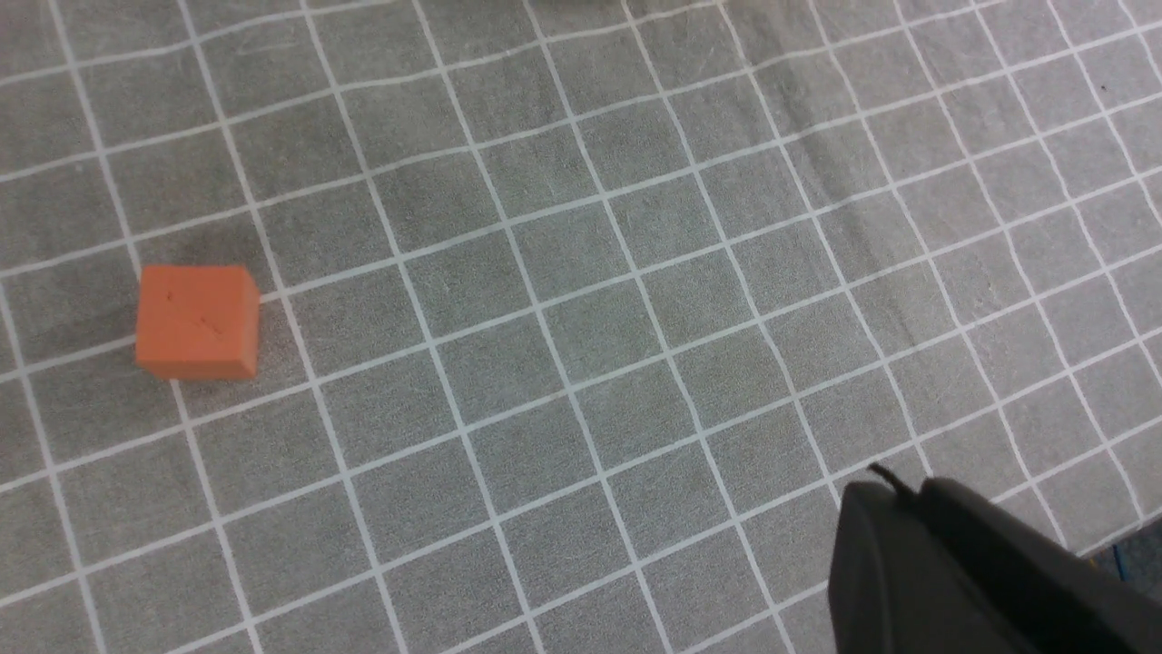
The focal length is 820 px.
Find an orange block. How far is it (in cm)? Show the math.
Location: (197, 322)
Edge pixels: (197, 380), (199, 266)
Span in the image = sqrt((199 - 197)^2 + (380 - 266)^2) = 114 px
Physical span: about 4.3 cm
Distance = focal length * physical span / span in the image = 820 * 4.3 / 114 = 30.9 cm
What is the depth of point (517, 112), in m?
0.383
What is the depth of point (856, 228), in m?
0.412
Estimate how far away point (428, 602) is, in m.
0.316
